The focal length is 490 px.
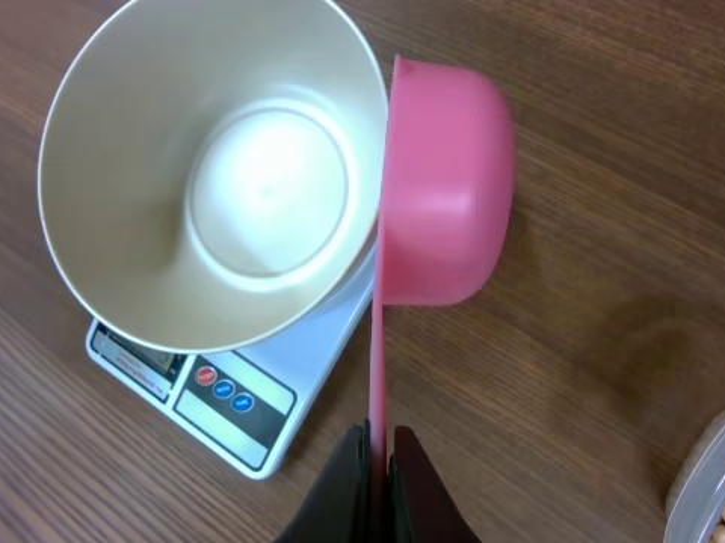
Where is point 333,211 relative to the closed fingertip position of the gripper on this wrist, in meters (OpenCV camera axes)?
(-0.018, -0.065, 0.159)

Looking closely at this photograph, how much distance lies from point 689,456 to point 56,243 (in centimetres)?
31.6

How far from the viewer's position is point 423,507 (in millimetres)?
63

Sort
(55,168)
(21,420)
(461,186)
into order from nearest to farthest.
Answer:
(461,186) < (55,168) < (21,420)

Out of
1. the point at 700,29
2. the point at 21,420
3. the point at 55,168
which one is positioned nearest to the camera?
the point at 55,168

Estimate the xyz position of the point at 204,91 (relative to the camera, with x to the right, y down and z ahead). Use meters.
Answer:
(-0.084, -0.096, 0.263)

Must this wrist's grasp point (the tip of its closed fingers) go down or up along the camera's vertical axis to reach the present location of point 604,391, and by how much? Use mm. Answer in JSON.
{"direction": "down", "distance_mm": 28}

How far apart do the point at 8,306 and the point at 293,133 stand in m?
0.26

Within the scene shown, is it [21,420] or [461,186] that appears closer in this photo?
[461,186]

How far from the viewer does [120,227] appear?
0.26 meters

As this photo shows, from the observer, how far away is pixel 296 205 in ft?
0.86

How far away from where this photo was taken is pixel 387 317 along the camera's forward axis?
28.5 centimetres

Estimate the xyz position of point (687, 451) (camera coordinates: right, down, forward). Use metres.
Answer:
(0.164, 0.091, 0.238)

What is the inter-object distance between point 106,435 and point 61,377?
5.3 centimetres

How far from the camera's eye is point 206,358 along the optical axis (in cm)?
29.1

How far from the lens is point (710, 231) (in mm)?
244

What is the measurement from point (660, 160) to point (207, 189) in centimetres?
24.8

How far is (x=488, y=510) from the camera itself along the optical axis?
26.0 centimetres

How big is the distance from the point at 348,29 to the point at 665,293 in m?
0.20

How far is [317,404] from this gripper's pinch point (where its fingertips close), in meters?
0.20

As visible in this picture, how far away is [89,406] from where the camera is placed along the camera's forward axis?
33.3 centimetres

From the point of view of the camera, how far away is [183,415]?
29.7 centimetres

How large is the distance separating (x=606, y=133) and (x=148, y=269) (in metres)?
0.26

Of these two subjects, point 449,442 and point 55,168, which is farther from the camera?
point 449,442

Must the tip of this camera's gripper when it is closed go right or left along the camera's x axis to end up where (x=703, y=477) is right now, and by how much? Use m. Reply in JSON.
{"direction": "right", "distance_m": 0.125}

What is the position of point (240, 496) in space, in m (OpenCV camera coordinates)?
(-0.073, 0.137, 0.299)

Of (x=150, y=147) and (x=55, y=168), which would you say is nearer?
(x=55, y=168)
